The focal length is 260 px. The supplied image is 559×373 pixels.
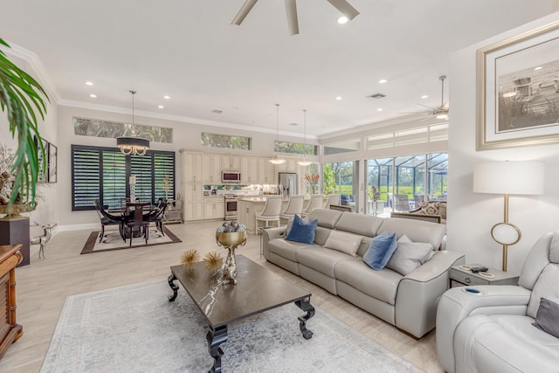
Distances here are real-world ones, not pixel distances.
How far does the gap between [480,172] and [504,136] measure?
1.74 ft

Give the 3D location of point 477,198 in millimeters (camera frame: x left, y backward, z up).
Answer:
(-2100, -2752, -130)

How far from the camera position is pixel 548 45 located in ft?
7.50

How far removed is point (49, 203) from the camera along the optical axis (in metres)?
5.84

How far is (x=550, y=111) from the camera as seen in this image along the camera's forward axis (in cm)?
227

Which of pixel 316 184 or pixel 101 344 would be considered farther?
pixel 316 184

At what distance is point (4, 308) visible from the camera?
84.8 inches

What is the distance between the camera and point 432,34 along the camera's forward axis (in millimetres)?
3676

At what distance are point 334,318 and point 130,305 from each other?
2204mm

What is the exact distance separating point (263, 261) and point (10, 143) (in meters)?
4.30

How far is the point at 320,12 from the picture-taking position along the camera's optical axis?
3227 mm

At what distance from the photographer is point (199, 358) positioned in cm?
204

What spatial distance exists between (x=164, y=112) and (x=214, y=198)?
3.09 metres

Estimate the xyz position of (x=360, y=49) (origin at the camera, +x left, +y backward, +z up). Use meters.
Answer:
(-1.28, -4.12, 2.18)

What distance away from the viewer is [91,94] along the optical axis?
247 inches

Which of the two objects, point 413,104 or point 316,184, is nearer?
point 413,104

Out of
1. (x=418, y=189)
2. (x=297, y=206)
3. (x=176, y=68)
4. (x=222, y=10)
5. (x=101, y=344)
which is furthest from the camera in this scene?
(x=418, y=189)

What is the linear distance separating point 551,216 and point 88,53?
6379mm

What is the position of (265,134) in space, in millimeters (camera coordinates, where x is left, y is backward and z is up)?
(537, -10273, 2042)

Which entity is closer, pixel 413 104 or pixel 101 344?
pixel 101 344

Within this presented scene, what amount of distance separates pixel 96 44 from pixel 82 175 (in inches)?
173

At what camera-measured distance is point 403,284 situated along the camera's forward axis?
92.3 inches

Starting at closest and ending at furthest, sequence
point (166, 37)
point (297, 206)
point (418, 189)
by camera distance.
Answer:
point (166, 37) → point (297, 206) → point (418, 189)
